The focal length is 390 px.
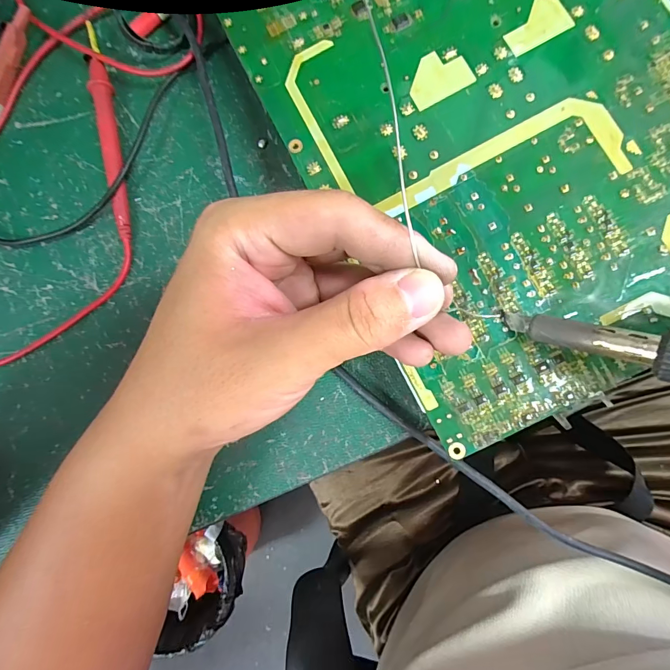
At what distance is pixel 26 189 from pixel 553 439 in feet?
1.769

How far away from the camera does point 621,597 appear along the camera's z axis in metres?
0.257

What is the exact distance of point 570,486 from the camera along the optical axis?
0.372m

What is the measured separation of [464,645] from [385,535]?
5.53 inches

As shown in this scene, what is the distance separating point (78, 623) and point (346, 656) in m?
0.236

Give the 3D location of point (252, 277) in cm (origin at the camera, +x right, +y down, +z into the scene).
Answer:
(-2.8, -1.9, 13.0)

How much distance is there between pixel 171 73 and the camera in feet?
0.819

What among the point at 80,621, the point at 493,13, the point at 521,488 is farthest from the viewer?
the point at 521,488

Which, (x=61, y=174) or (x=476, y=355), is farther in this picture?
(x=61, y=174)

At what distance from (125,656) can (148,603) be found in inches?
1.19

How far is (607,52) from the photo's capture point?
0.619 feet

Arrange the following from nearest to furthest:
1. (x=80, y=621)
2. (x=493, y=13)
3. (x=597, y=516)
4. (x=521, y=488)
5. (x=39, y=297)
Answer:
(x=80, y=621), (x=493, y=13), (x=39, y=297), (x=597, y=516), (x=521, y=488)

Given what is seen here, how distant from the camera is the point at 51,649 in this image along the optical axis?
16.1 cm

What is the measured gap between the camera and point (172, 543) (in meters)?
0.179

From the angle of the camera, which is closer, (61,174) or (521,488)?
(61,174)

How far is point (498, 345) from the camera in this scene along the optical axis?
181 mm

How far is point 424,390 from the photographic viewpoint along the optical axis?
184mm

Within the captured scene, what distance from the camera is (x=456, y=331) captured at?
5.70 inches

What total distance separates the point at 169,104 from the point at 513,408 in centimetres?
28.0

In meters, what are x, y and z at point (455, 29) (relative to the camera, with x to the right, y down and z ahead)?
(0.062, -0.157, 0.199)

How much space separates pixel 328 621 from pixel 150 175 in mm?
369

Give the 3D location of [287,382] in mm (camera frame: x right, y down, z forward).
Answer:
(-15, 15, 122)

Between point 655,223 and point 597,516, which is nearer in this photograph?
point 655,223
